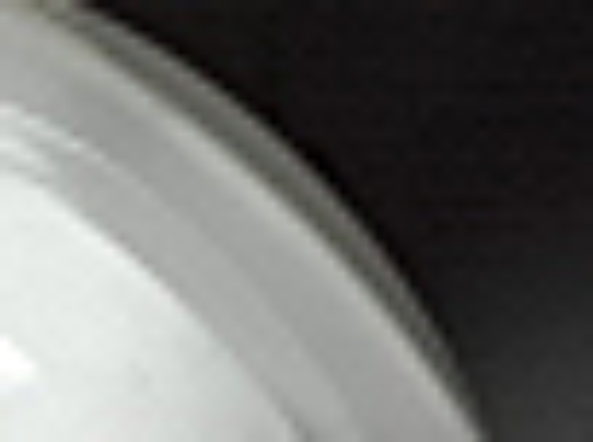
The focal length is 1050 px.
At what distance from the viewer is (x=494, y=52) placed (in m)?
0.40

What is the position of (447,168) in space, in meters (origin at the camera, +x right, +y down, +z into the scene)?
(0.057, -0.020, 0.404)

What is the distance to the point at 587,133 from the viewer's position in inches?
15.40

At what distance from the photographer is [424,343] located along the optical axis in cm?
14.1

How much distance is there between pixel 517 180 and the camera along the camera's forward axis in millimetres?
397

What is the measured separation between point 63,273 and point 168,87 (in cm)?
3.9

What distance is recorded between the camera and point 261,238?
133mm

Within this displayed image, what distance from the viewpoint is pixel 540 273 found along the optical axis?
391 millimetres

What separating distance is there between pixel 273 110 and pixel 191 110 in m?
0.29

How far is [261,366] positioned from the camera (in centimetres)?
14.3

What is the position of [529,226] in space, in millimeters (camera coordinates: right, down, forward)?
(86, 2, 394)

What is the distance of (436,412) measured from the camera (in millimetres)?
136

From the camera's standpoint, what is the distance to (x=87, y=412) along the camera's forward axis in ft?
0.53

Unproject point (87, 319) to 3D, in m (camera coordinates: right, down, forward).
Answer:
(-0.032, 0.015, 0.158)
